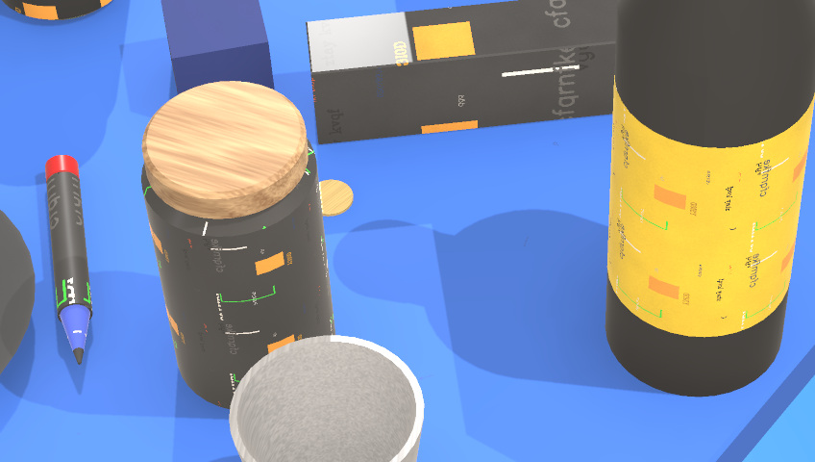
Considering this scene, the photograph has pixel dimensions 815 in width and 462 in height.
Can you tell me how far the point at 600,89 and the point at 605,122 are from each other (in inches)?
0.74

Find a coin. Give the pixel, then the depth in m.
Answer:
(334, 197), 0.982 m

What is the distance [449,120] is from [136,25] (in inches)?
6.90

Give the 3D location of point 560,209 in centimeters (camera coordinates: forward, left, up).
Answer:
(97.3, -7.0, 1.0)

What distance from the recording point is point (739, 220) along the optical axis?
2.685ft

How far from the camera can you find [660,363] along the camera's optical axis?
2.917 feet

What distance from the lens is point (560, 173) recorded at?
0.988 meters

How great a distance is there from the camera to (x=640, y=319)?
0.877m

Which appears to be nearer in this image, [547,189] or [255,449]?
[255,449]

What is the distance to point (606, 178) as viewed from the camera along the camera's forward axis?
3.231ft

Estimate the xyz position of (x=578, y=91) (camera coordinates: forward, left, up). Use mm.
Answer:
(998, -80, 65)

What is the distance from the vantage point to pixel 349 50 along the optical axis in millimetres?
981

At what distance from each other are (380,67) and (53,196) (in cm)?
16.0

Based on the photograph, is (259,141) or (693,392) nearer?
(259,141)

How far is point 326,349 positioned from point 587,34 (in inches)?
9.19

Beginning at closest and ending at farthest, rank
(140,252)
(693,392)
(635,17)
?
(635,17) → (693,392) → (140,252)

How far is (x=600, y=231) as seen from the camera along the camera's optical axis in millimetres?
963

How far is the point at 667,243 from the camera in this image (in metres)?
0.833

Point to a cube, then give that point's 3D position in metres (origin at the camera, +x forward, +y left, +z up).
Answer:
(217, 42), at (0.991, 0.088, 0.087)
